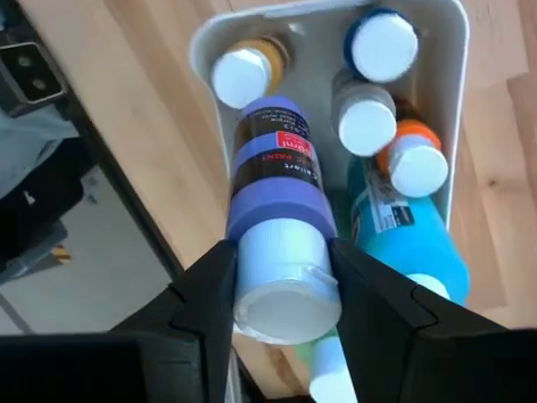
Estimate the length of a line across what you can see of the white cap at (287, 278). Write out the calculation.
True span ~ 3.2 cm
Edges: (287, 219), (287, 344)
Apparent span = 344 - 219 = 125 px
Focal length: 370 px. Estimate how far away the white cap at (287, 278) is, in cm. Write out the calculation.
Depth = focal length * true span / apparent span = 370 * 3.2 / 125 = 9.5 cm
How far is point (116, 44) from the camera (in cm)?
28.6
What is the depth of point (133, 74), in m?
0.294
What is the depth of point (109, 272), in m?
1.559
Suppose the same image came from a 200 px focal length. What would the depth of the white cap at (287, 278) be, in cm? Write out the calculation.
Depth = focal length * true span / apparent span = 200 * 3.2 / 125 = 5.1 cm
